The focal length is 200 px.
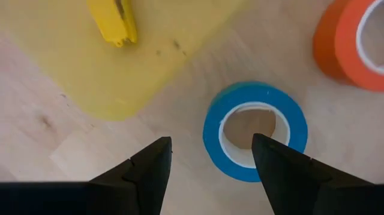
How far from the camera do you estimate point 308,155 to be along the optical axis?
0.446 feet

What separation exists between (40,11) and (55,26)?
1.5 centimetres

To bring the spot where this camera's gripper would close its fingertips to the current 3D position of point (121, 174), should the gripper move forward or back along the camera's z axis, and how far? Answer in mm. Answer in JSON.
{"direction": "back", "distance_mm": 48}

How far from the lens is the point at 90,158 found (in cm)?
16.9

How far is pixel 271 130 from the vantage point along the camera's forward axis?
13.7 cm

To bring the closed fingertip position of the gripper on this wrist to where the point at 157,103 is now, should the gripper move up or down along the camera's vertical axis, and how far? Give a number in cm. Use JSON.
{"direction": "up", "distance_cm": 2.2}

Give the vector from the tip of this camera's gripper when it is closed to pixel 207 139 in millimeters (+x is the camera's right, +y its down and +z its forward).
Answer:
(-1, 1, 12)

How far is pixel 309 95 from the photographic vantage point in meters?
0.127

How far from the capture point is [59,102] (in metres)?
0.160

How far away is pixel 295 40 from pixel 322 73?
28 mm

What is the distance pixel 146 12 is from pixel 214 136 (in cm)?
9.3

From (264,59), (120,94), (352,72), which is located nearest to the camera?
(352,72)

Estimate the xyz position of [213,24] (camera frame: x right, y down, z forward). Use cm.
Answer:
(1.3, -5.5, 12.6)

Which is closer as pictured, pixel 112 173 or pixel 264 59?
pixel 112 173

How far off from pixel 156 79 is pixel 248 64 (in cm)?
6.5

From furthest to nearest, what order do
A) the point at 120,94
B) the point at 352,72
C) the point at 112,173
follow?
the point at 120,94, the point at 352,72, the point at 112,173

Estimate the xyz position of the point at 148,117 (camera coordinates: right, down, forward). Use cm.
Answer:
(-3.4, 0.7, 15.0)

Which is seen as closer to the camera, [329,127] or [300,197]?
[300,197]

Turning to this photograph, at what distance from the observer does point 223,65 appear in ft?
0.431

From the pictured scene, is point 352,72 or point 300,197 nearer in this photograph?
point 300,197

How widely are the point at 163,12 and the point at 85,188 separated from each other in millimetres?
120

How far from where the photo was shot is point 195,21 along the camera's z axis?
4.95 inches

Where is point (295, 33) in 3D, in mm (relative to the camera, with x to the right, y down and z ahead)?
(64, -47, 119)

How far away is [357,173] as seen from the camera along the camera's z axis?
13.3 cm

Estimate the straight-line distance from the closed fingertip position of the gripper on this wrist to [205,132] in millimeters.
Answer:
12

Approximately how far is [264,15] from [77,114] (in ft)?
0.522

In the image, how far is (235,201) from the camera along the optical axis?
15.4 cm
